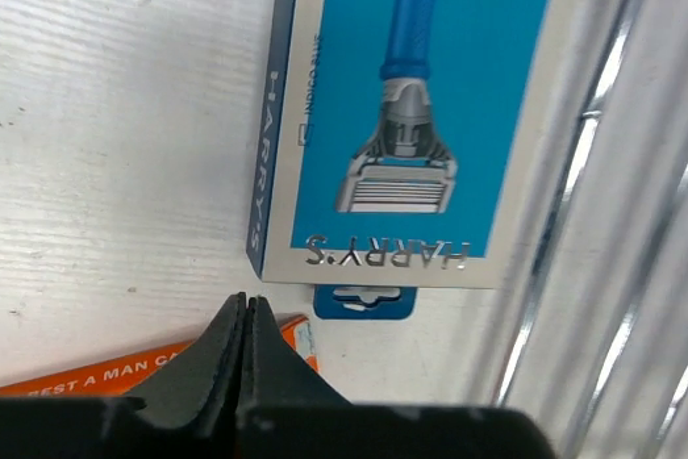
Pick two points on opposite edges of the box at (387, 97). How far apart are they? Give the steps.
Real span ≈ 12.1 cm
Edge pixels: (264, 84), (545, 115)
Span in pixels = sqrt((545 - 264)^2 + (115 - 84)^2) = 283 px
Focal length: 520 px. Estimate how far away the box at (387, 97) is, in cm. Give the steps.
Distance from the camera = focal length * real span / span in pixels = 520 * 12.1 / 283 = 22.2 cm
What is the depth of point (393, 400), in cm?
29.5
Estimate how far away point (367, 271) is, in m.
0.229
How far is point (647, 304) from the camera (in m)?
0.310
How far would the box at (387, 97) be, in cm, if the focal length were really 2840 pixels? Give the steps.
Distance from the camera = focal length * real span / span in pixels = 2840 * 12.1 / 283 = 121.4 cm
